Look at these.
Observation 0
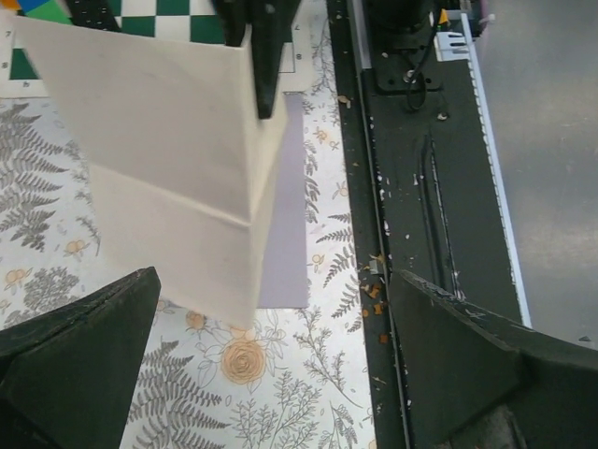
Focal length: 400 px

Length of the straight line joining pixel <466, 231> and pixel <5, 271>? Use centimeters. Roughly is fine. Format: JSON {"answer_cm": 44}
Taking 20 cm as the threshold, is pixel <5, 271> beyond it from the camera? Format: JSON {"answer": true}
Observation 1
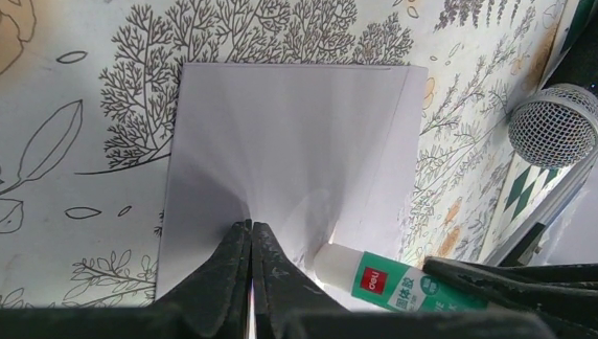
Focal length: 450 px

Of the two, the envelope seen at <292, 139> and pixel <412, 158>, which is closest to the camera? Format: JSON {"answer": "envelope seen at <292, 139>"}
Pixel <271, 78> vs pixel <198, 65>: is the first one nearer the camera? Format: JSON {"answer": false}
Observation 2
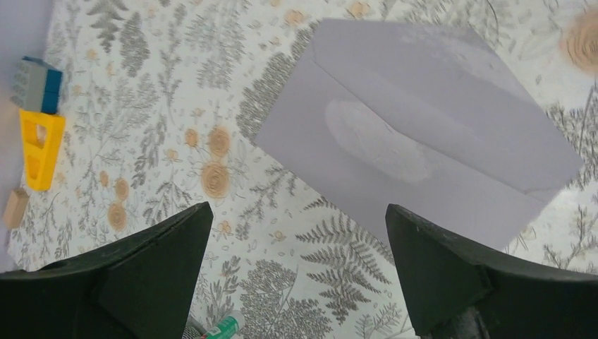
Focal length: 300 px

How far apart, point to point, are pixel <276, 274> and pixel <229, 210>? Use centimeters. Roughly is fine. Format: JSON {"answer_cm": 8}
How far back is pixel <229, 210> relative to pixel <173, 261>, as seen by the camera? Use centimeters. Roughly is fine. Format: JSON {"answer_cm": 21}
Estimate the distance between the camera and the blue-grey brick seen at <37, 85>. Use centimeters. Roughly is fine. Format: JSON {"answer_cm": 41}
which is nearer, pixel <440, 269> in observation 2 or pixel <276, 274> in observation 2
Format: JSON {"answer": "pixel <440, 269> in observation 2"}
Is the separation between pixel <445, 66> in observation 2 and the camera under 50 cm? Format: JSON {"answer": true}
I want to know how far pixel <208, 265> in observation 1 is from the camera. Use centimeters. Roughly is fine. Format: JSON {"answer_cm": 10}
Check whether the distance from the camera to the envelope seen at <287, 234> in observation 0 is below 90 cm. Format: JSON {"answer": true}
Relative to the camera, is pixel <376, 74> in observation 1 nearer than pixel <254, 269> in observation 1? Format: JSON {"answer": false}
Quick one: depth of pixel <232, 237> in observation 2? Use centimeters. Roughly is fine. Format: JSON {"answer_cm": 32}
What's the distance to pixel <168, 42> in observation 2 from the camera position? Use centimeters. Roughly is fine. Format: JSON {"answer_cm": 34}
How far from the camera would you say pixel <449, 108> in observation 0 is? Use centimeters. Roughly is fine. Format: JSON {"answer_cm": 43}
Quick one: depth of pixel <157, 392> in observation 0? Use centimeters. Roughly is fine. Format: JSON {"answer_cm": 35}
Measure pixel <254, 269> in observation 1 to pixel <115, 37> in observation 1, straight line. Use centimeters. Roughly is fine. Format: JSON {"answer_cm": 6}
